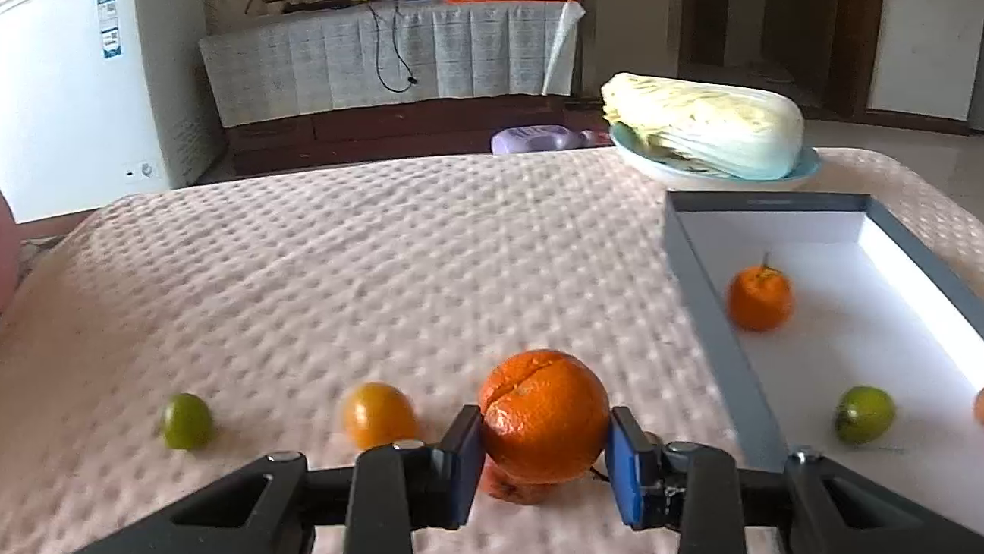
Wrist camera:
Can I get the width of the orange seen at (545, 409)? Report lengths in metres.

Roughly 0.033 m

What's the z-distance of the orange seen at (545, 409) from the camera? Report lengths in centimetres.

Roughly 14.2 cm

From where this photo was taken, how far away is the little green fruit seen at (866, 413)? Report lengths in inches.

Roughly 9.1 in

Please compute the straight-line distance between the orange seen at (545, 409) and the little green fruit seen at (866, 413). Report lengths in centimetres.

Roughly 17.7 cm

